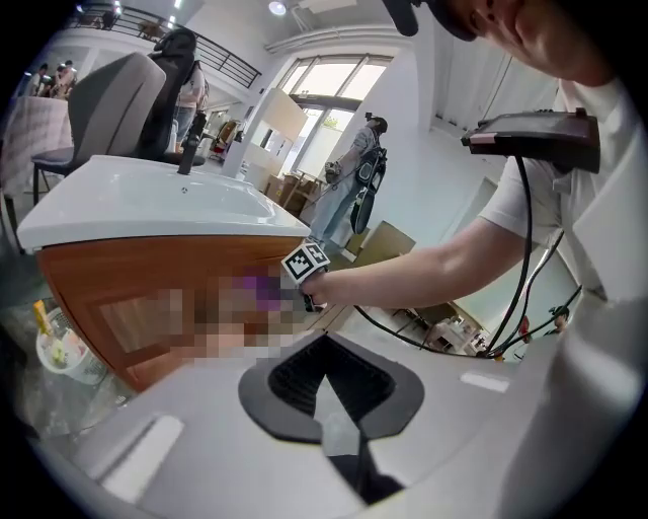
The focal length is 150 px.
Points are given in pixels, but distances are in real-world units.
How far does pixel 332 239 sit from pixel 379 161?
59.17 inches

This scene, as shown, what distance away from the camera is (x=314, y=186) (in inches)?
99.47

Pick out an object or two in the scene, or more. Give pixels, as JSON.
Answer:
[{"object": "cabinet", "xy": [111, 275]}]

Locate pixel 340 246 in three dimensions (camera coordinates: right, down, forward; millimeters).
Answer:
(289, -174, 2627)

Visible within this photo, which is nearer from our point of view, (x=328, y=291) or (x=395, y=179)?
(x=328, y=291)

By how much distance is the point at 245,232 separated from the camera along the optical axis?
12.42 inches

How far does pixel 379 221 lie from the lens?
241.3 centimetres

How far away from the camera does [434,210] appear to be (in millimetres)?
2031

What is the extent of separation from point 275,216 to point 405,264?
387 millimetres

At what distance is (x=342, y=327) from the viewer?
1.397 metres

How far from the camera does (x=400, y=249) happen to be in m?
2.325

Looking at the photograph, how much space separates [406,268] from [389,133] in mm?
2992

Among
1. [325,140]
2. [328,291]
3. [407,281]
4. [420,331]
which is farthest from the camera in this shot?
[325,140]

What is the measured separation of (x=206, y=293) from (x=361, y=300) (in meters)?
0.365

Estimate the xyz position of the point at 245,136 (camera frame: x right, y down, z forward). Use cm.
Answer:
(-146.7, -225.6, 222.8)

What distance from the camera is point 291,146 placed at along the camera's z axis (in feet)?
9.868

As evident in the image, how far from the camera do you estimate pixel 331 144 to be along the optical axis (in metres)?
2.974

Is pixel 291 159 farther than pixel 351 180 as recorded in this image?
Yes
